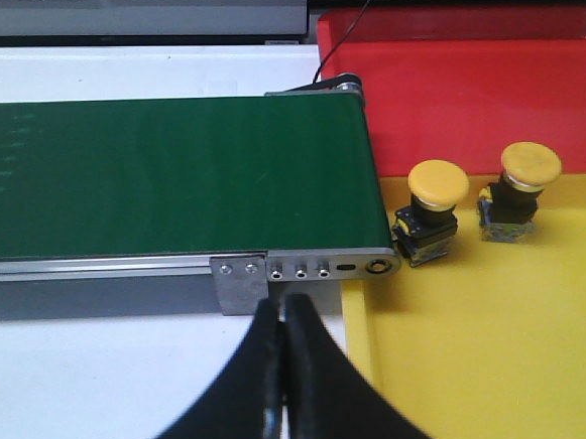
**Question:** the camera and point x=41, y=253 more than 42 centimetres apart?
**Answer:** Nope

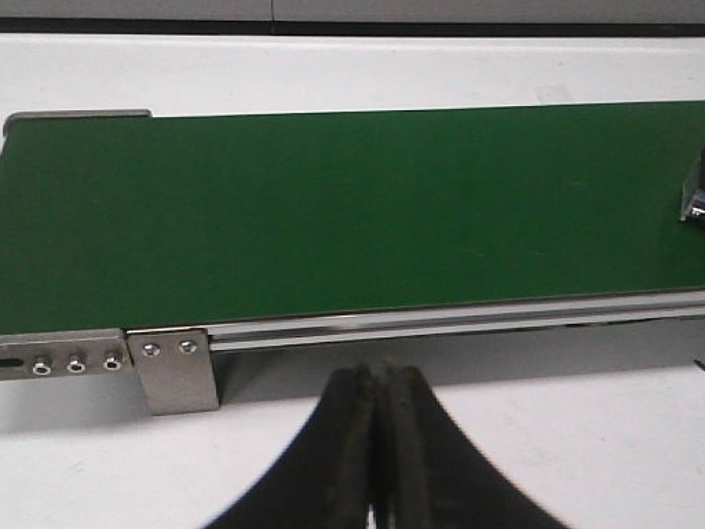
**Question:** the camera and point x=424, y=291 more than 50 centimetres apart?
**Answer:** Nope

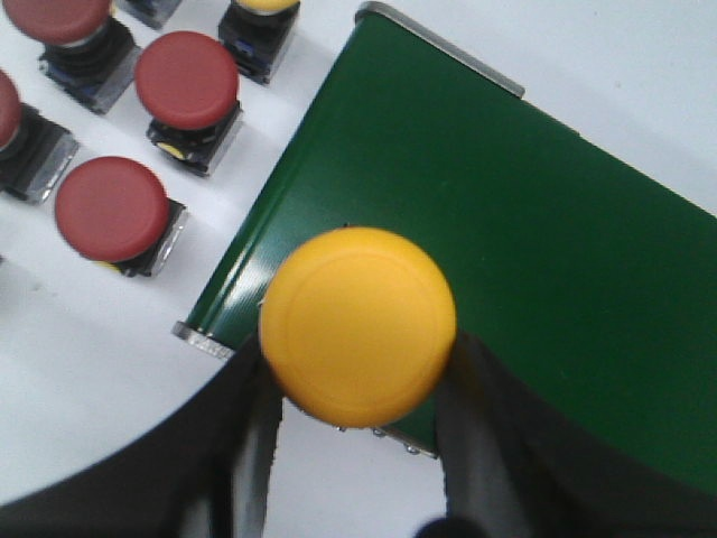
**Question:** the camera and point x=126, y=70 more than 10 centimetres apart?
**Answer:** Yep

